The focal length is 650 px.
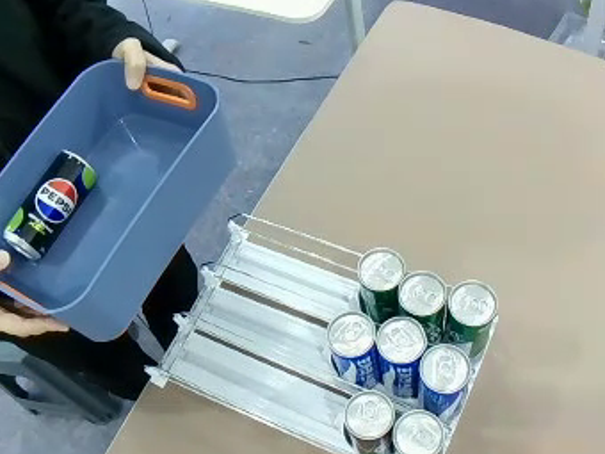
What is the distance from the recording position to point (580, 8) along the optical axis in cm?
222.6

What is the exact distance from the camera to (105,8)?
765 mm

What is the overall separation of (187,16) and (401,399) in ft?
7.297

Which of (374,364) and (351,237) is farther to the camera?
(351,237)

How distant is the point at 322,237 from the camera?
0.876 metres

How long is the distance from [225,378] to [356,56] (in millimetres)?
572

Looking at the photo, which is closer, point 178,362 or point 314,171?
point 178,362

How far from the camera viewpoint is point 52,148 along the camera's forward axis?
0.674 metres

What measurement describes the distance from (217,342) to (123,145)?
0.923ft

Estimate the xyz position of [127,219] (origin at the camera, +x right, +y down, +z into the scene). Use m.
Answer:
(-0.192, -0.010, 0.686)

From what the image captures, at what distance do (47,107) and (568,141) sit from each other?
28.59 inches

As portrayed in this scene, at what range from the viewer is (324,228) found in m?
0.884

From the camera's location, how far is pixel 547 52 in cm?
99.7

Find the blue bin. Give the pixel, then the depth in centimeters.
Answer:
[129,166], 71.8 centimeters

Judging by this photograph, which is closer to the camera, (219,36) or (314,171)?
(314,171)

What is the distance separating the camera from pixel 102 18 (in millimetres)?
748

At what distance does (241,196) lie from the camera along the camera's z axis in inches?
81.51

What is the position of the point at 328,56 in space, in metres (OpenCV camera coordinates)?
(0.095, -0.637, 2.326)
